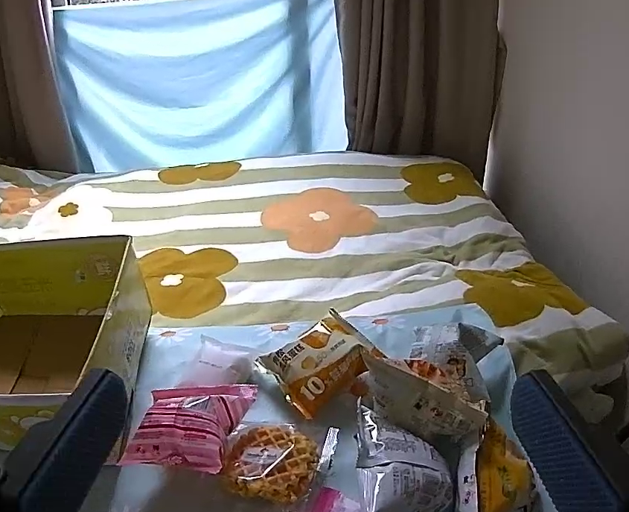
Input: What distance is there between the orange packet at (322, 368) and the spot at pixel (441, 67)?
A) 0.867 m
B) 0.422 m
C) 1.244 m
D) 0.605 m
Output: C)
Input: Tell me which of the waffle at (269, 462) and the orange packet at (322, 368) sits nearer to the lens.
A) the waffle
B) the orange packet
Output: A)
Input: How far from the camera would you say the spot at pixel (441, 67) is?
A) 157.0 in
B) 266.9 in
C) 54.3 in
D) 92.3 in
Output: C)
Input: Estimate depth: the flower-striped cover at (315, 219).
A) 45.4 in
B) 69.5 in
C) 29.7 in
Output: A)
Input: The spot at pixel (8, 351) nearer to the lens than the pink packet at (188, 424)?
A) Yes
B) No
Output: B)
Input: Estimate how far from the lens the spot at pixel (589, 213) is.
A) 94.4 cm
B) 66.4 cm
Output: A)
